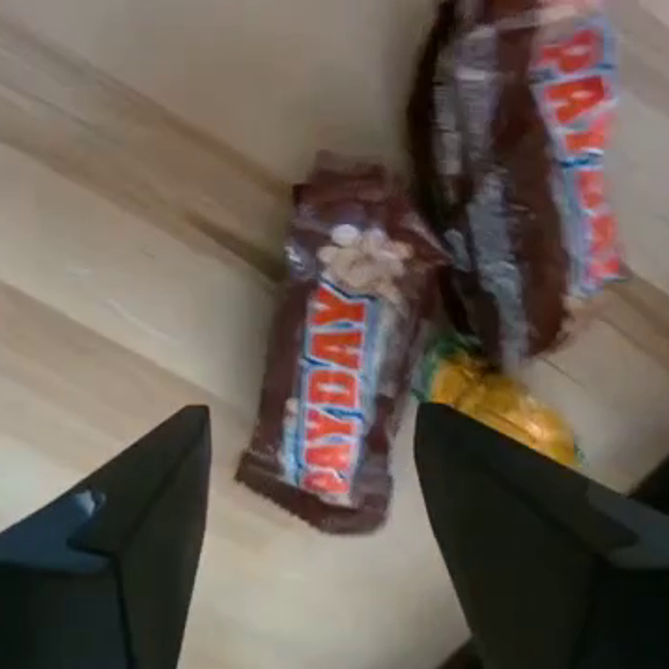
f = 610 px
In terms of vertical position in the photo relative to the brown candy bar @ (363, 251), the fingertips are further down.
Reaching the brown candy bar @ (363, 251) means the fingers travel 1cm to the right, 3cm up and 3cm forward.
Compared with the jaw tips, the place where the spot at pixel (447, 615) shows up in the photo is lower.
